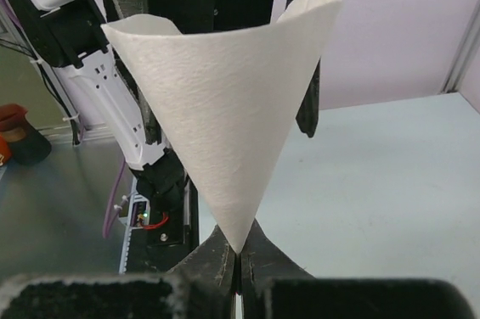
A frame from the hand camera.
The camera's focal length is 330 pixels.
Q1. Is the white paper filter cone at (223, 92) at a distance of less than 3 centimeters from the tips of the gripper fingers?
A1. no

